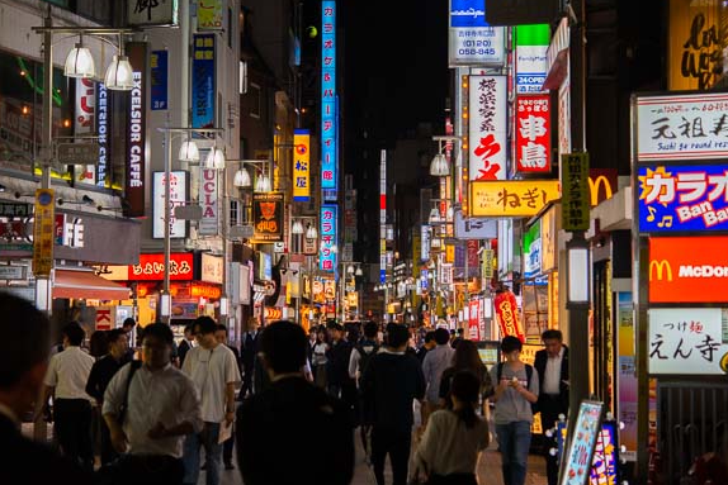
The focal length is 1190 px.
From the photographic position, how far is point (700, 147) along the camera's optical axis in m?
11.5

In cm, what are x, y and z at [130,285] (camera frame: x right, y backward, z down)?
(-806, -4071, 149)

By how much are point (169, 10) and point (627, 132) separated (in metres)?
13.4

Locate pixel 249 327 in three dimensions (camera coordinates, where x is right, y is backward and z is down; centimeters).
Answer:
(-277, -2855, 205)

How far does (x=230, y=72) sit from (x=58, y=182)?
25.6 m

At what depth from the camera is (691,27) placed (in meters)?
17.3

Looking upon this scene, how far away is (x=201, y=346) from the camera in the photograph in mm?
14555

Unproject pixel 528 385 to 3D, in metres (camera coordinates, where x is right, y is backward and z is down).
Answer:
(2.09, -15.14, 1.82)

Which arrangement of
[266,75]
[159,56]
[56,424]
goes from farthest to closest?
[266,75] → [159,56] → [56,424]

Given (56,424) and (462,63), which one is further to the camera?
(462,63)

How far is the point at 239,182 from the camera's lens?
123ft

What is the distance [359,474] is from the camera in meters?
18.4

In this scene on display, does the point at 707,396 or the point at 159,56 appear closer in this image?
the point at 707,396

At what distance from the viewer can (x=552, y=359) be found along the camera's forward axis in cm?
1604

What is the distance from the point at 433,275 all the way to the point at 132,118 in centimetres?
4788

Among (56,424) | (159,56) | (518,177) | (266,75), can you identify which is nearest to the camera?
(56,424)

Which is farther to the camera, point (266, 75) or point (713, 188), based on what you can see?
point (266, 75)

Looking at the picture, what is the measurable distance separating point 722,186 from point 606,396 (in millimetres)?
8001

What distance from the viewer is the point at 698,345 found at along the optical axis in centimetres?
1165

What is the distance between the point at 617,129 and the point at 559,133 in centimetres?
328

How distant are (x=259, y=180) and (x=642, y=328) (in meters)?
36.4

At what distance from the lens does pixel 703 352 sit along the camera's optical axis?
38.2 feet

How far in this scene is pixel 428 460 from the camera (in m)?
9.26
